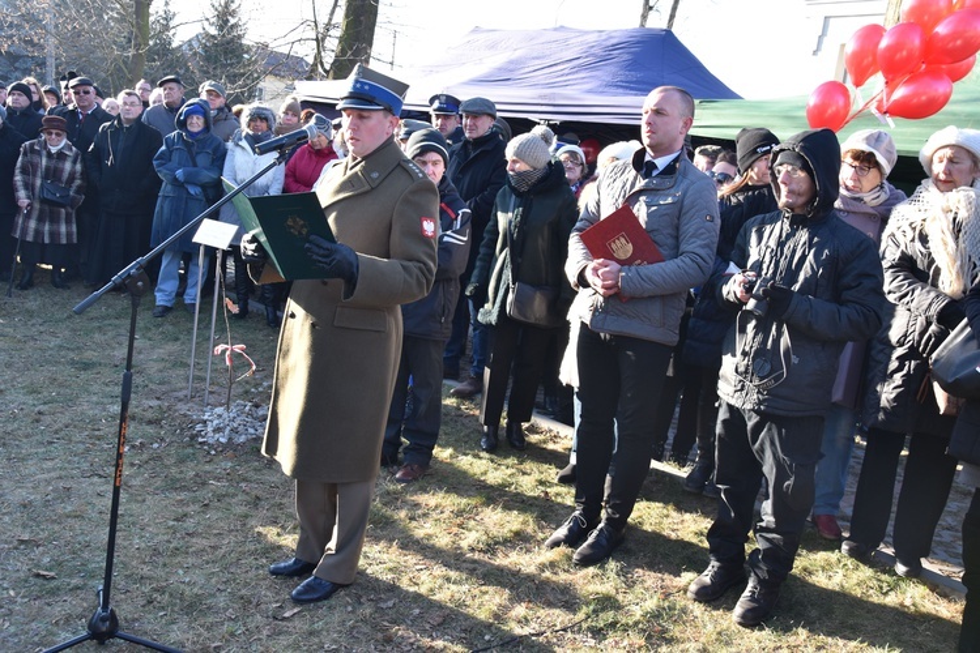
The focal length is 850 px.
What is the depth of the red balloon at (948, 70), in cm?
644.9
